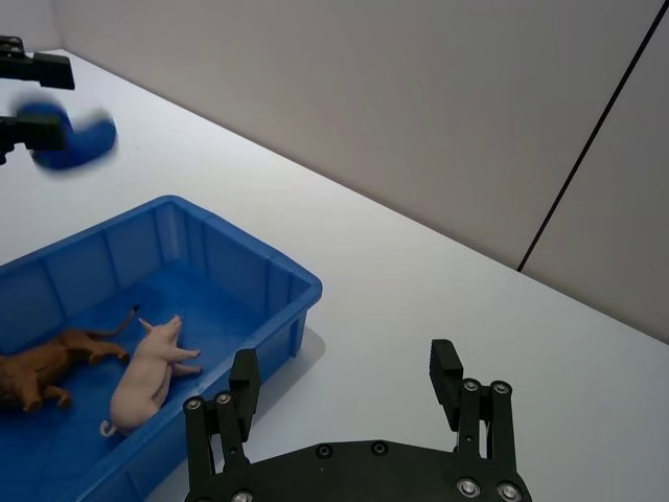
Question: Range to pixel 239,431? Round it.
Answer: 13 centimeters

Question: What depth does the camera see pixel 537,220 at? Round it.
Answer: 45 centimeters

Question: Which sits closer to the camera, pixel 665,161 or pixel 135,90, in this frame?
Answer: Pixel 665,161

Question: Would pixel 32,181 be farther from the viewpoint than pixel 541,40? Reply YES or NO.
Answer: YES

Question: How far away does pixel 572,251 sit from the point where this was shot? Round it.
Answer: 44 centimeters

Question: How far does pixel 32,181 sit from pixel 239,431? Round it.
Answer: 49 centimeters

